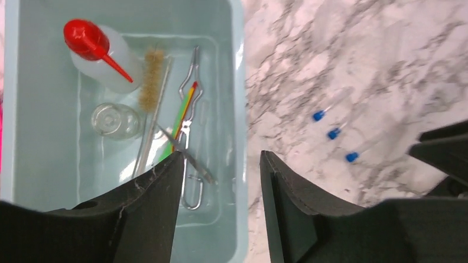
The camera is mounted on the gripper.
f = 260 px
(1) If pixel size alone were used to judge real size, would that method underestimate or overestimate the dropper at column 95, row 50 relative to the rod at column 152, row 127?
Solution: overestimate
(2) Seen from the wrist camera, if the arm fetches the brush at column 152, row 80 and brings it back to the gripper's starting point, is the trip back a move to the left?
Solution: no
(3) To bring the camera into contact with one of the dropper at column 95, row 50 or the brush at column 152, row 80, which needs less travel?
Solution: the dropper
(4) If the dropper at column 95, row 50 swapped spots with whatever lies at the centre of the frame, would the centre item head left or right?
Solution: left
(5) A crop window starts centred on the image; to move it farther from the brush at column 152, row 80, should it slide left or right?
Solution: right
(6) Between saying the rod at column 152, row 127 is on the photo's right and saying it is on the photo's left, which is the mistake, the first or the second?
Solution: the first
